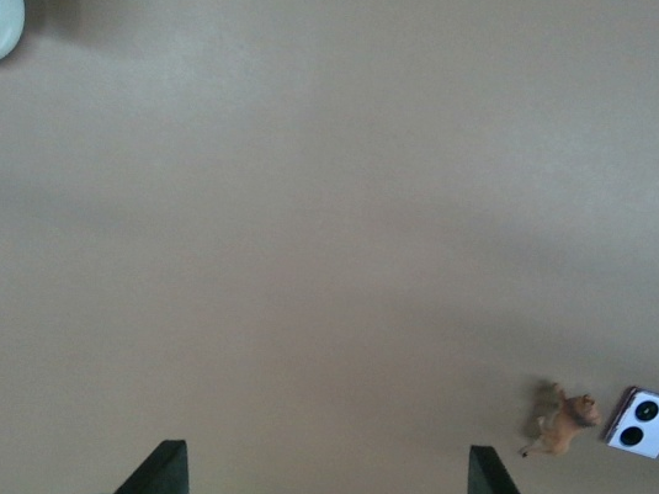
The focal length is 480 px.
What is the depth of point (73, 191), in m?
0.516
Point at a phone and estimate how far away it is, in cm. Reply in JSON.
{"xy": [641, 424], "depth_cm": 61.6}
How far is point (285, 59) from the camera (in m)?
0.485
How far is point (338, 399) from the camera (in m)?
0.607
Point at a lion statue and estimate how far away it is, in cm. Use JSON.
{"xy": [561, 420], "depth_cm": 57.8}
